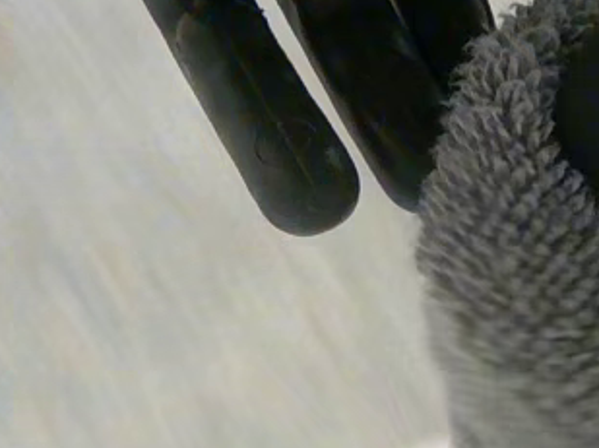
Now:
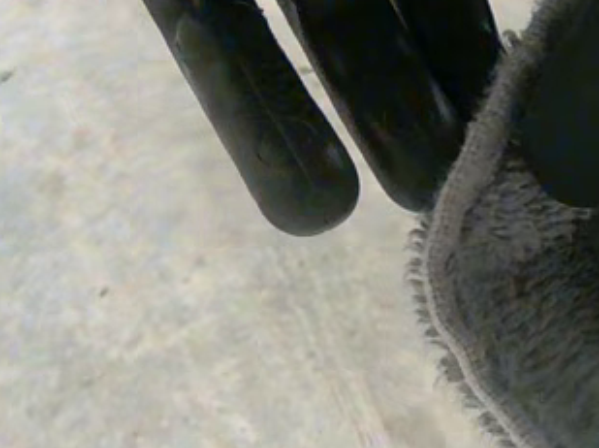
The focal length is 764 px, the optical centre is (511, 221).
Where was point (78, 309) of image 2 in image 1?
[190, 162]
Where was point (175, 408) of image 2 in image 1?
[273, 270]
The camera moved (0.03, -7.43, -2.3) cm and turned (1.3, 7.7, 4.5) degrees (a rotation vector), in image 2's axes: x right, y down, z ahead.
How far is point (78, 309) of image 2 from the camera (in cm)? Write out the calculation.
Match in image 1: (190, 162)
Lens distortion: small
Corrected for the turn = (190, 162) rotated by (-1.3, -7.7, -4.5) degrees = (58, 207)
Disparity in y = 207 − 309 = -102 px
Pixels from centre = 207 − 221 = -14 px
Depth = (focal length × move down − pixels from centre × move ahead) / disparity = (764 × (-7.43) − (-14) × (-2.3)) / (-102) = (-5676.52 − 32.2) / (-102) = -5708.72 / (-102) = 56.0 cm
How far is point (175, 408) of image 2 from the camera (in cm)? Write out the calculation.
Match in image 1: (273, 270)
Lens distortion: small
Corrected for the turn = (273, 270) rotated by (-1.3, -7.7, -4.5) degrees = (160, 314)
Disparity in y = 314 − 408 = -94 px
Pixels from centre = 314 − 221 = 93 px
Depth = (focal length × move down − pixels from centre × move ahead) / disparity = (764 × (-7.43) − 93 × (-2.3)) / (-94) = (-5676.52 − (-213.9)) / (-94) = -5462.62 / (-94) = 58.1 cm
